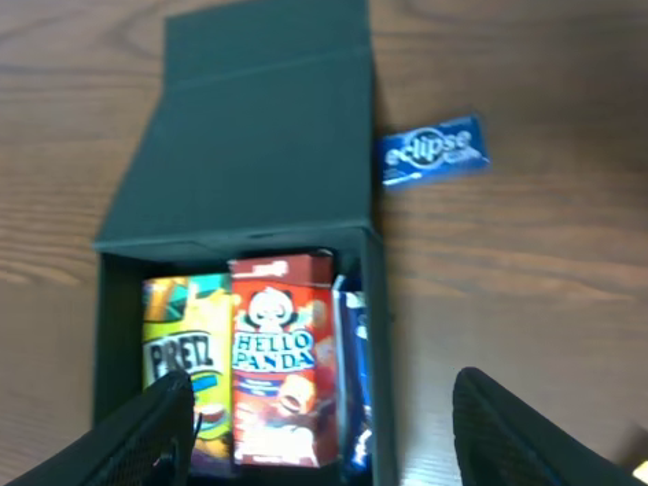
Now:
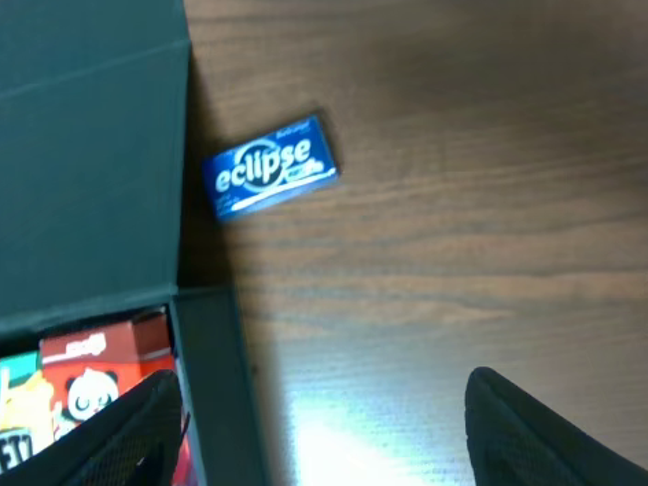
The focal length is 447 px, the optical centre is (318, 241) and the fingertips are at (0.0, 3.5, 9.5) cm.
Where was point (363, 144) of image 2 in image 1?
[510, 142]
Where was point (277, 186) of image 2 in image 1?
[437, 166]
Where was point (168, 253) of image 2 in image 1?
[360, 194]
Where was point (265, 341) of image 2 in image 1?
[406, 294]
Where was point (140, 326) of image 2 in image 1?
[316, 259]
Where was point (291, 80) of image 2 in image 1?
[453, 85]
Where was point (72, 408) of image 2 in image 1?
[252, 316]
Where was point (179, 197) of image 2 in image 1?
[368, 158]
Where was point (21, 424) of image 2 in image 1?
[202, 328]
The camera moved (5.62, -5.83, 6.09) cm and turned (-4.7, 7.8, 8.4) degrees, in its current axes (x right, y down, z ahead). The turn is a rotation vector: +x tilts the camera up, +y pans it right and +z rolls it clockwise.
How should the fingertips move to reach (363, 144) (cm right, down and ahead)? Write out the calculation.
In image 1: (510, 142)
Lens distortion: small
With the camera's turn undone = (510, 142) rotated by (4.7, -7.8, -8.4) degrees = (427, 86)
Parallax in x = 427 - 363 = 64 px
Pixels from centre = 427 - 318 = 109 px
Depth = (focal length * move right - pixels from centre * move ahead) / parallax = (447 * 5.62 - 109 * 6.09) / 64 = (2512.14 - 663.81) / 64 = 1848.33 / 64 = 28.9 cm
Right of the camera = (x - centre x) * depth / focal length = (363 - 318) * 28.9 / 447 = 2.9 cm
Down from the camera = (y - centre y) * depth / focal length = (144 - 241) * 28.9 / 447 = -6.3 cm
From the fingertips = (right, down, depth) - fingertips = (2.9, -6.3, 28.9) - (0.0, 3.5, 9.5) = (2.9, -9.8, 19.4) cm
Between the fingers? no
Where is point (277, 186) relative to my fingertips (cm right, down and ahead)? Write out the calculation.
In image 1: (437, 166)
Lens distortion: small
With the camera's turn undone = (437, 166) rotated by (4.7, -7.8, -8.4) degrees = (361, 118)
Parallax in x = 361 - 277 = 84 px
Pixels from centre = 361 - 318 = 43 px
Depth = (focal length * move right - pixels from centre * move ahead) / parallax = (447 * 5.62 - 43 * 6.09) / 84 = (2512.14 - 261.87) / 84 = 2250.27 / 84 = 26.8 cm
Right of the camera = (x - centre x) * depth / focal length = (277 - 318) * 26.8 / 447 = -2.5 cm
Down from the camera = (y - centre y) * depth / focal length = (186 - 241) * 26.8 / 447 = -3.3 cm
From the fingertips = (right, down, depth) - fingertips = (-2.5, -3.3, 26.8) - (0.0, 3.5, 9.5) = (-2.5, -6.8, 17.3) cm
Between the fingers? no
